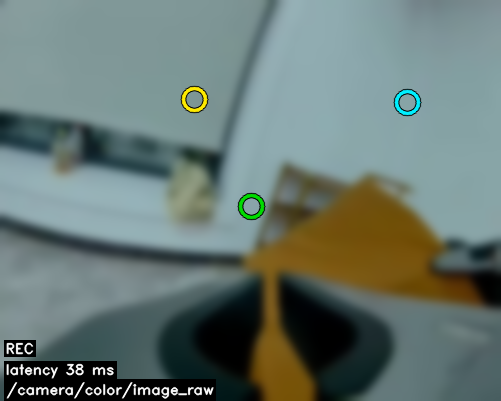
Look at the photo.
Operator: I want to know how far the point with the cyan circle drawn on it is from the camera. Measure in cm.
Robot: ~90.5 cm
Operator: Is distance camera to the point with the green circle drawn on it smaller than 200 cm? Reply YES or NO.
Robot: YES
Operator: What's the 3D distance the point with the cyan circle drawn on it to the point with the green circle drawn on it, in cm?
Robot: ~132.7 cm
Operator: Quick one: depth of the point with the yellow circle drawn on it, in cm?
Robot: ~81.4 cm
